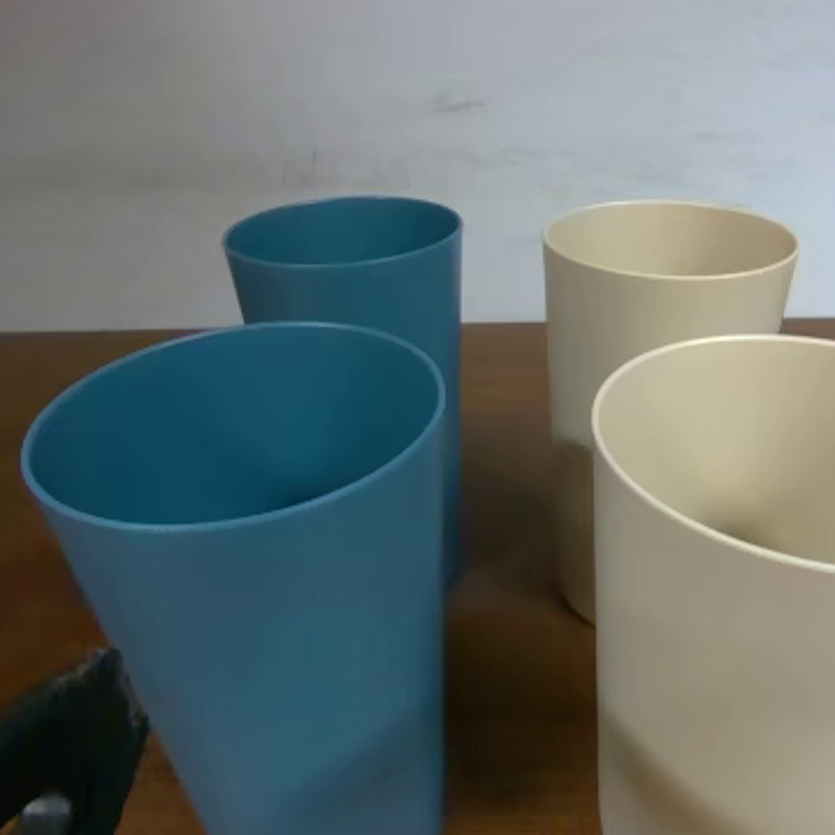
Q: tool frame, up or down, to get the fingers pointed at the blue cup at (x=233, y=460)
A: down
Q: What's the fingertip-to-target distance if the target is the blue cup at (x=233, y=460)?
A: 13.7 cm
